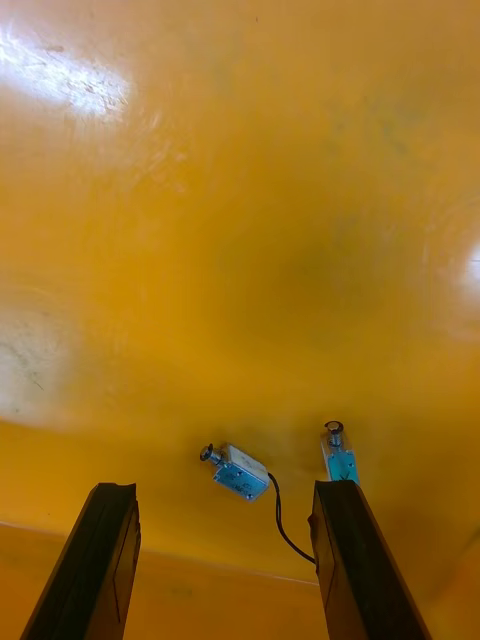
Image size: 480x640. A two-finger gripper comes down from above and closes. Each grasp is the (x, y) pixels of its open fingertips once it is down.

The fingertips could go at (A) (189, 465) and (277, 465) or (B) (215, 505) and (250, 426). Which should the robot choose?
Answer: B

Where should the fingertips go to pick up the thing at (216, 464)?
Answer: [[205, 492], [264, 437]]

